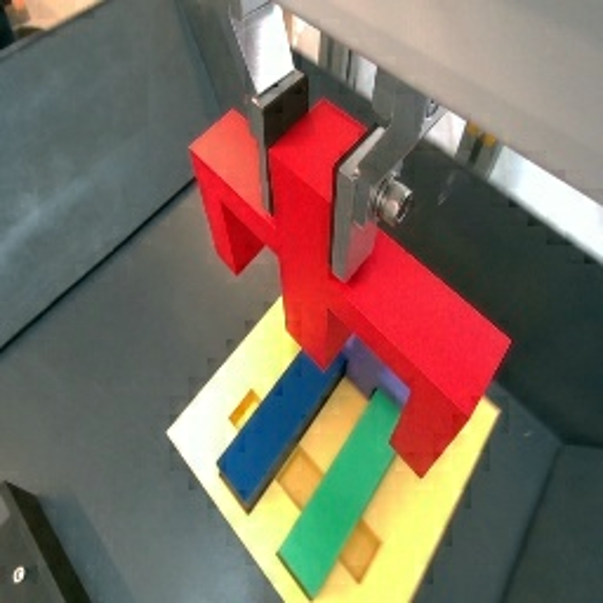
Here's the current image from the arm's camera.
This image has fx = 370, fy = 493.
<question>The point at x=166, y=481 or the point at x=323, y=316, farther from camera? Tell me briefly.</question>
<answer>My answer is the point at x=166, y=481.</answer>
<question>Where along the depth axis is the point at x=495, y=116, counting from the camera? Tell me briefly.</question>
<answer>About 2.5 inches.</answer>
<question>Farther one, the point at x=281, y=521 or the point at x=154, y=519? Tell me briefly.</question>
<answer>The point at x=154, y=519 is further.</answer>
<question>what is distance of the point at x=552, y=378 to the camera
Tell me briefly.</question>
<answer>It's roughly 14.6 inches from the lens.</answer>
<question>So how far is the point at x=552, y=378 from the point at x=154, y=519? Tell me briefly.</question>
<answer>roughly 16.4 inches</answer>
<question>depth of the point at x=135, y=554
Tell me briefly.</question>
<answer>Maybe 13.9 inches.</answer>
